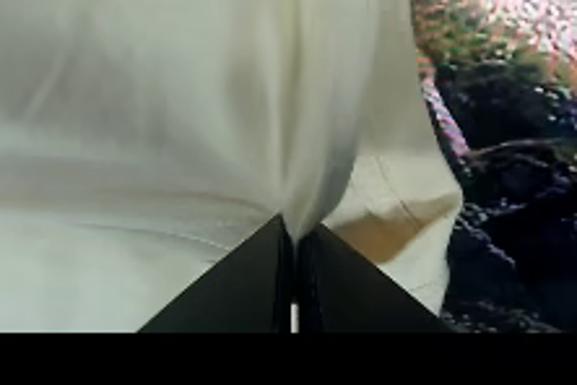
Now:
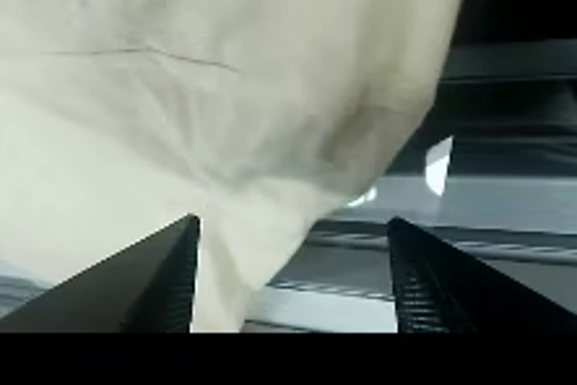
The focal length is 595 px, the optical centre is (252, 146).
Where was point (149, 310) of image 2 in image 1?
on the gripper
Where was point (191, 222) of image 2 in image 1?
on the gripper
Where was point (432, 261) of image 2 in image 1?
on the gripper
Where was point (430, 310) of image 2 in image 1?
on the gripper
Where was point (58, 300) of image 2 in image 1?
on the gripper
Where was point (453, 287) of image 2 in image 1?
on the gripper
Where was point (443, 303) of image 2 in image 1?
on the gripper
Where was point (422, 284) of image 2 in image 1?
on the gripper
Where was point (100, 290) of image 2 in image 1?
on the gripper
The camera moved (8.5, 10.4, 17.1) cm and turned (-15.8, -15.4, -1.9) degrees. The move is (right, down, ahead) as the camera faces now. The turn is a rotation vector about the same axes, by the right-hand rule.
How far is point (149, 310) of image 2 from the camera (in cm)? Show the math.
Same point in image 1: it moves with the camera, so can't triangulate
Depth ≈ 12.9 cm
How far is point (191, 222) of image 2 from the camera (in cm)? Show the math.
Same point in image 1: it moves with the camera, so can't triangulate
Depth ≈ 16.2 cm
